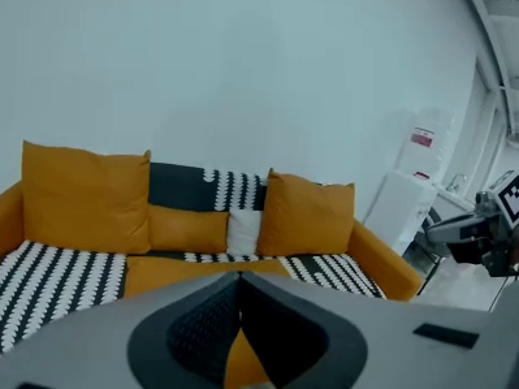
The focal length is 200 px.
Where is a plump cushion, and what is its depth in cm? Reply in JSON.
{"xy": [176, 229], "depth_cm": 72.7}
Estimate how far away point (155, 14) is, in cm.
58.8
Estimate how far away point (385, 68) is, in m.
0.90
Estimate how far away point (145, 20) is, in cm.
58.6
